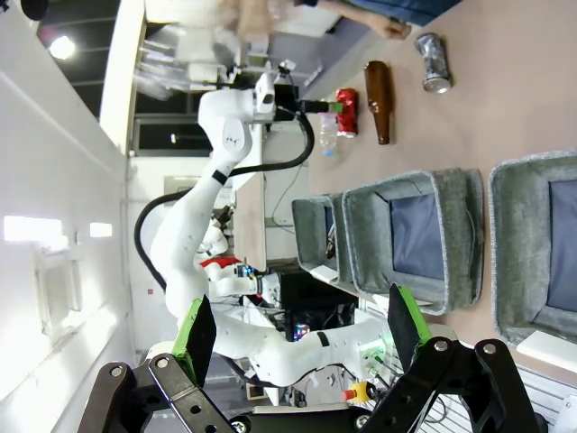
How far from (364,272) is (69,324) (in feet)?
9.979

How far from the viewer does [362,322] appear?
1009 mm

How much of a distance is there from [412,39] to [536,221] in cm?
45.7

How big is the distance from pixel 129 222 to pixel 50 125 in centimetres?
306.4

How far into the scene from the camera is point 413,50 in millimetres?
584

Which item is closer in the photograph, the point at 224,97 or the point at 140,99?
the point at 224,97

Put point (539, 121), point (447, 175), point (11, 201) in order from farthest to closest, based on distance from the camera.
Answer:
point (11, 201) > point (447, 175) > point (539, 121)

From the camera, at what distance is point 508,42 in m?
0.360

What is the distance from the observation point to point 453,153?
0.516 metres

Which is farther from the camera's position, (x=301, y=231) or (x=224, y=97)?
(x=301, y=231)

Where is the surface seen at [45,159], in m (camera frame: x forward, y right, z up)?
(2.323, -2.170, 0.568)

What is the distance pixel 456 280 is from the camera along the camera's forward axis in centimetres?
43.7

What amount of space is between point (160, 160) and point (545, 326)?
583.9cm

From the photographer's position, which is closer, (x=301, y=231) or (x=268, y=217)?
(x=301, y=231)

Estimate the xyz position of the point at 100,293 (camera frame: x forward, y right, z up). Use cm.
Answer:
(357.8, -235.1, -88.4)

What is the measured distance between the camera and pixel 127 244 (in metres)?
5.054

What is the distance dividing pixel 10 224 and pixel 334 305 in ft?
7.845

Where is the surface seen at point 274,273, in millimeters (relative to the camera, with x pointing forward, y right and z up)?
(2071, -89, -324)

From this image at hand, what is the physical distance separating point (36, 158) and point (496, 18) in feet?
9.973

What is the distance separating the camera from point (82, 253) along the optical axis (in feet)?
10.297

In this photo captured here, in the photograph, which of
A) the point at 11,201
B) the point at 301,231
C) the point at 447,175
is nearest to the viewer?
the point at 447,175

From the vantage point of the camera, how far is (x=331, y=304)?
7.027ft

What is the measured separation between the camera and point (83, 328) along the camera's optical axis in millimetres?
2861
